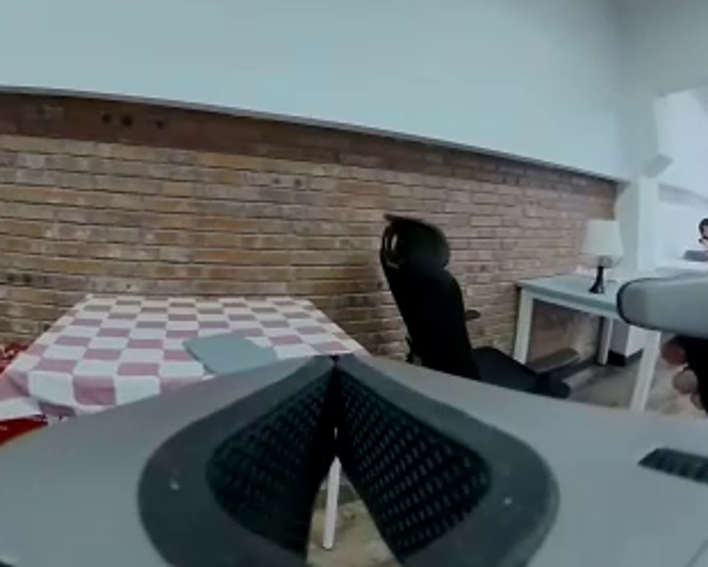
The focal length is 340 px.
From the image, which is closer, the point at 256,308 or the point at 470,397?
the point at 470,397

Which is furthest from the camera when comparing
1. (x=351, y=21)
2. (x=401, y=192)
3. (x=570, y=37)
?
(x=570, y=37)

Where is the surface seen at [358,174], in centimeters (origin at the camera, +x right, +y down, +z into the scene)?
(2.2, -44.5, 136.3)

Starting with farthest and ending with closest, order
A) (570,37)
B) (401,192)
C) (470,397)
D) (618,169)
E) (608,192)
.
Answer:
(608,192), (618,169), (570,37), (401,192), (470,397)

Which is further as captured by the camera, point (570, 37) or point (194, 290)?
point (570, 37)

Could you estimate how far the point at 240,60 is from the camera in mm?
942

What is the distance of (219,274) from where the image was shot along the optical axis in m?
1.215

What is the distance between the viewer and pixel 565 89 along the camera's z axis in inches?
66.19

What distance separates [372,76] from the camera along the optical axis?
1.155m

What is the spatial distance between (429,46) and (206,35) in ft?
3.069

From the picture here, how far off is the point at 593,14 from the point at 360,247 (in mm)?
2473

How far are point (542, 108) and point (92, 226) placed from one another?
2.196 meters

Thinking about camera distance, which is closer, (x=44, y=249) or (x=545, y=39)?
(x=44, y=249)

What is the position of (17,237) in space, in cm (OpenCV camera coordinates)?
(-114.8, -8.0, 88.0)

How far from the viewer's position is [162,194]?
1067mm

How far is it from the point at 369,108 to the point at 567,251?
1713 mm

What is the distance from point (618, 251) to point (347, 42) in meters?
1.615

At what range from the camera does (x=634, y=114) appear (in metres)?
2.118

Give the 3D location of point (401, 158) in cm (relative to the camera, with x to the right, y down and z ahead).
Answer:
(21.7, -54.1, 143.3)

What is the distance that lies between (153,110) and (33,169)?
481 millimetres

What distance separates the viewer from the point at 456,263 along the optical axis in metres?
1.680

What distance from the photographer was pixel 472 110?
1.395 meters

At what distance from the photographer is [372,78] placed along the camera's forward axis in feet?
3.797
